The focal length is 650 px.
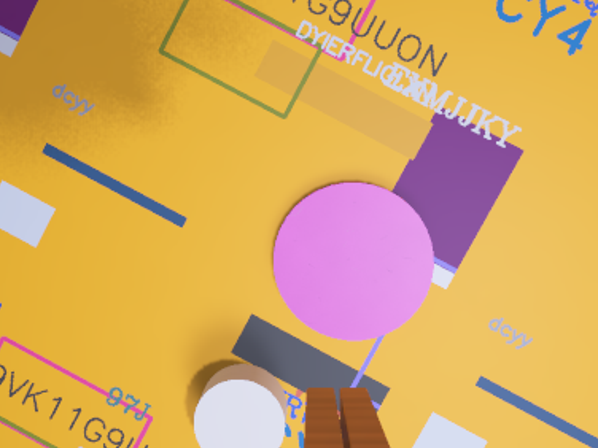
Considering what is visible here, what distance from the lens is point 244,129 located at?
0.350 m

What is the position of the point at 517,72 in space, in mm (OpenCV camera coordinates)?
(116, -81, 341)

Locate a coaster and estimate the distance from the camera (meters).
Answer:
[353,261], 0.357 meters

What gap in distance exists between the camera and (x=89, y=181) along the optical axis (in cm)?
35.8

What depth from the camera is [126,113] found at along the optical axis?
35.1 centimetres

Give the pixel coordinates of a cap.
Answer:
(240, 417)

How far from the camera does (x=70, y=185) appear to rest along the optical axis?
1.177 feet

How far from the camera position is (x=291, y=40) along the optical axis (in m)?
0.342

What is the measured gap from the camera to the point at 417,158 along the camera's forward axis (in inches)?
13.79

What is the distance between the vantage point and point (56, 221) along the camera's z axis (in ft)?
1.189

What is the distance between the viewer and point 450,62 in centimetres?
34.1
